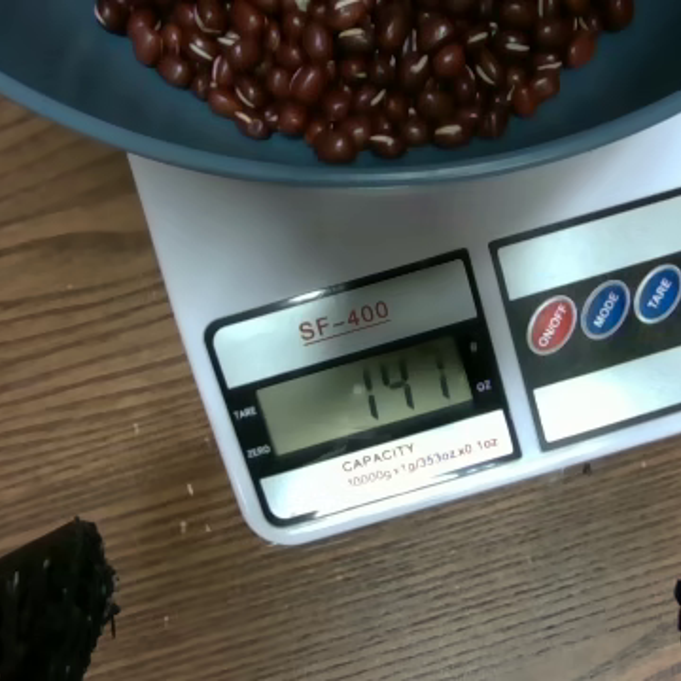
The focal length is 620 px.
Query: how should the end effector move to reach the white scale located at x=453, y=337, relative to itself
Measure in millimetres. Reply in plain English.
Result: Travel 11 millimetres to the right, 5 millimetres up and 69 millimetres forward.
